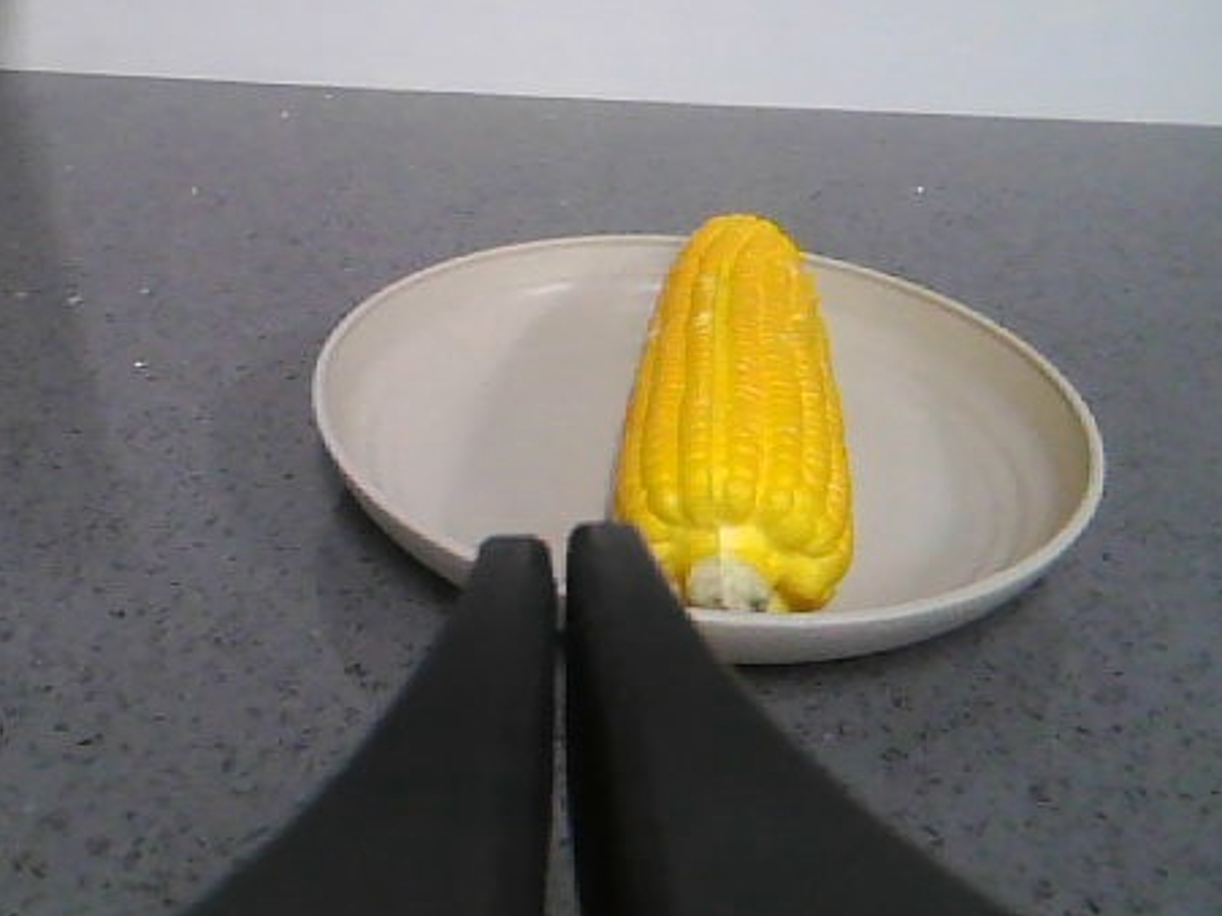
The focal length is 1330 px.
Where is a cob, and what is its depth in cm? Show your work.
Position in the image: (741, 415)
Edges: (627, 413), (844, 413)
Size in pixels = 844 - 627 = 217 px
Actual size ≈ 4.8 cm
Distance = focal length · actual size / size in pixels = 1330 · 4.8 / 217 = 29.4 cm
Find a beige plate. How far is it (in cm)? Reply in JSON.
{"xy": [445, 391], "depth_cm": 36.2}
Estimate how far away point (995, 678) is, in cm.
27.4
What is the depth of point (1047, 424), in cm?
33.8
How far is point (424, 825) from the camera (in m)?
0.072
